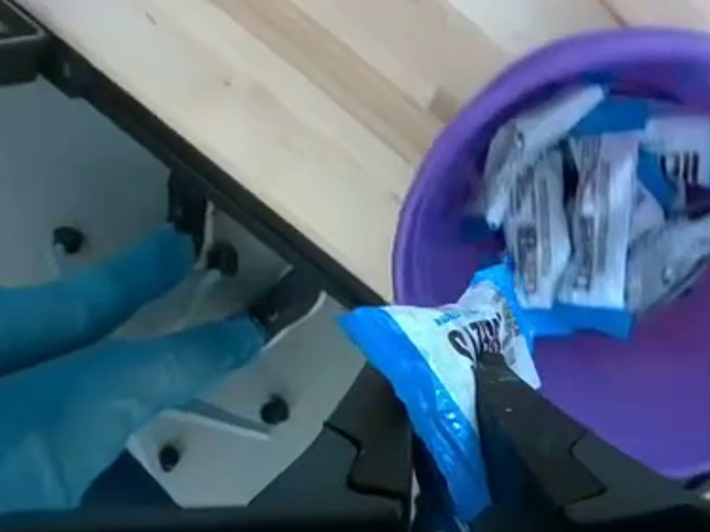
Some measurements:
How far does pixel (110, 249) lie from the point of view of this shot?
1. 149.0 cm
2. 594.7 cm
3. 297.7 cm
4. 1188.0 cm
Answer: 1
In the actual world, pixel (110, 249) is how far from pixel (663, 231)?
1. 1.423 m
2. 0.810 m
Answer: 1
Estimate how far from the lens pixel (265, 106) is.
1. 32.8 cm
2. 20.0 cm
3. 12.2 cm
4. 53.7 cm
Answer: 1
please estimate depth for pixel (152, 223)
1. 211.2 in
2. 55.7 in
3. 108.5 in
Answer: 2
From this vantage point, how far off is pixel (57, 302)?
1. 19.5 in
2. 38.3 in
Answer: 2
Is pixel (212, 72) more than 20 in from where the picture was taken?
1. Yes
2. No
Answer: 2
